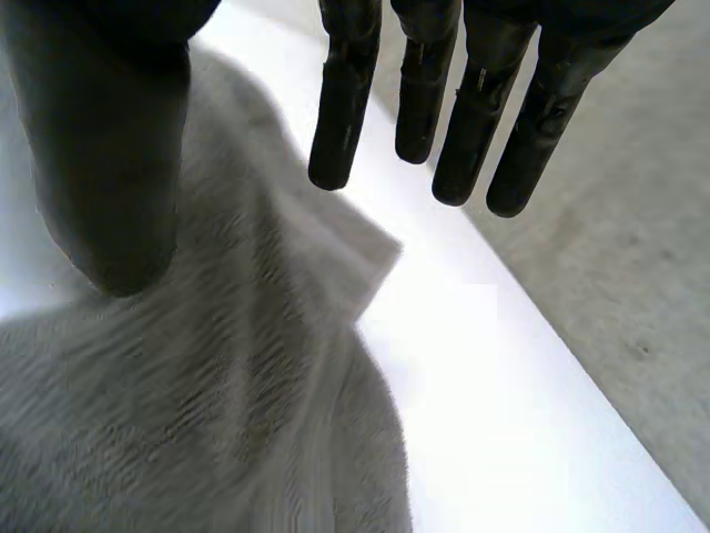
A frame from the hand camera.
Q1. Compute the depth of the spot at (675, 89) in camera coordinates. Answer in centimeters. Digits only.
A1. 52.1

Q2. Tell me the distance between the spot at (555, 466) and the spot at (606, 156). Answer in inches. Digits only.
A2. 15.5

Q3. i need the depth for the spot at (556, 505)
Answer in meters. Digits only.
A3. 0.403

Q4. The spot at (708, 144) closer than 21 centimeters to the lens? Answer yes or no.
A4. no

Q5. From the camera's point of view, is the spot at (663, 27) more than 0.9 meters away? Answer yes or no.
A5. no

